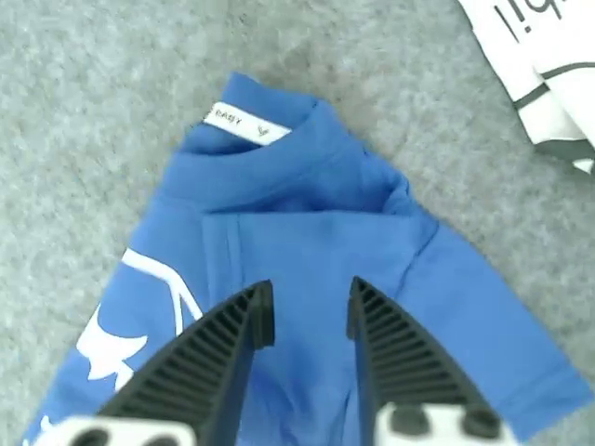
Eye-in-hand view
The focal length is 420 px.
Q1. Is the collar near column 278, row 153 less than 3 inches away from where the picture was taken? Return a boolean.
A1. False

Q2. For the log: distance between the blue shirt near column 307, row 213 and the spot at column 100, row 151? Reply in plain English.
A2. Looks like 4.3 inches.

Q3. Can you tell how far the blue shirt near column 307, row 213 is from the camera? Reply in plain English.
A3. Depth: 7.2 inches.

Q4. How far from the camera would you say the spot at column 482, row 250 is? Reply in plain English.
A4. The spot at column 482, row 250 sits about 7.8 inches away.

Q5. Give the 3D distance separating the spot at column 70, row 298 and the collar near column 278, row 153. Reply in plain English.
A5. Somewhere around 5.0 inches.

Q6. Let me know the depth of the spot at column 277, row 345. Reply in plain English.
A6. 7.4 inches.

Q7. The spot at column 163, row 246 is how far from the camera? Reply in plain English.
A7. Approximately 7.5 inches.

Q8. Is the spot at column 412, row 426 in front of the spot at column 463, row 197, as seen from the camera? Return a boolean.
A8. True

